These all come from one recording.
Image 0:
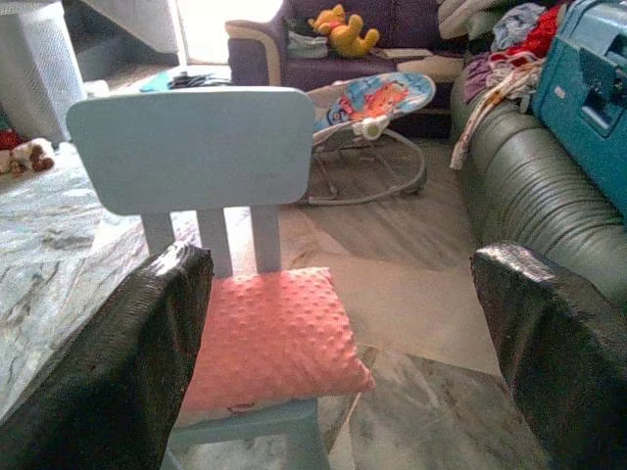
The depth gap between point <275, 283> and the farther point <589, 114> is 4.7 in.
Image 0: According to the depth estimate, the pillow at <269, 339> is 21.6 in from the camera.
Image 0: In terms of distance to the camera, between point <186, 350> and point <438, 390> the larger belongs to point <438, 390>.
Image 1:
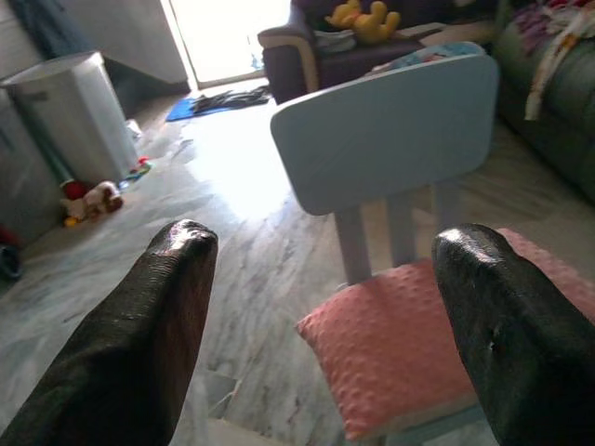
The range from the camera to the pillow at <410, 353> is 19.1 in.
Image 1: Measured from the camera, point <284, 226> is 51.5 in away.
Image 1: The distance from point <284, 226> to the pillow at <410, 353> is 33.9 in.
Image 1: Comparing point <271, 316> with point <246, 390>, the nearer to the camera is point <246, 390>.
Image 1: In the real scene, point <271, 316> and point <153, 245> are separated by 38.3 in, point to point.
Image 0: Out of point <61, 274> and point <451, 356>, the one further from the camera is point <61, 274>.
